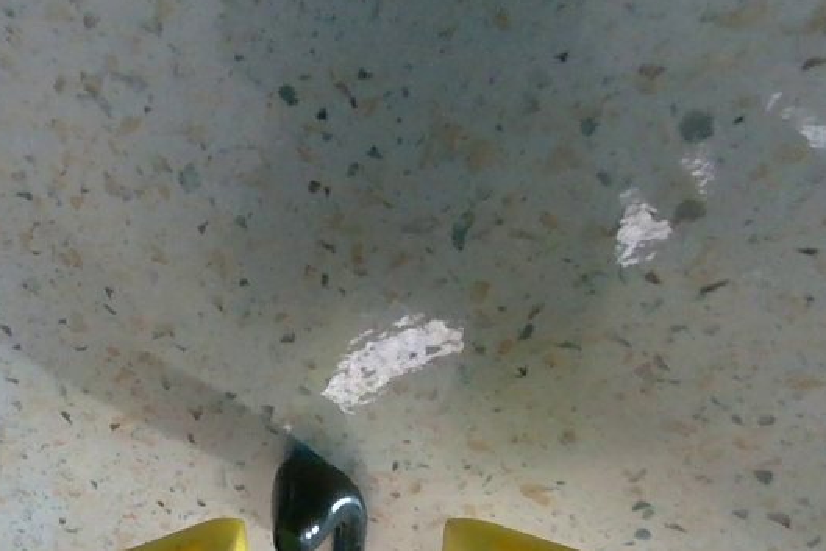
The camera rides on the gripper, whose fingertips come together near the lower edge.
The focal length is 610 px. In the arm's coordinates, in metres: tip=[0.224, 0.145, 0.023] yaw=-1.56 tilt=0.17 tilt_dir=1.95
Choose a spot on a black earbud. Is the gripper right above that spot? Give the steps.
Black earbud: pixel (317, 515)
Spot straight below the gripper: (351, 506)
Error right in the image ≈ -0.005 m
Error up in the image ≈ 0.002 m
Image right, in the arm's axes = (cos(yaw), sin(yaw)) = (cos(-1.56), sin(-1.56)) = (0.011, -1.000)
Image up, in the arm's axes = (-sin(yaw), cos(yaw)) = (1.000, 0.011)
Move = error right × image right + error up × image up = -0.005 × (0.011, -1.000) + 0.002 × (1.000, 0.011) = (0.002, 0.005) m
Target = tip + move = (0.224, 0.145) + (0.002, 0.005) = (0.226, 0.150) m
Distance to move = √(0.002² + 0.005²) = 0.005 m
Lined up (within 0.02 m)? 0.005 < 0.02, so yes
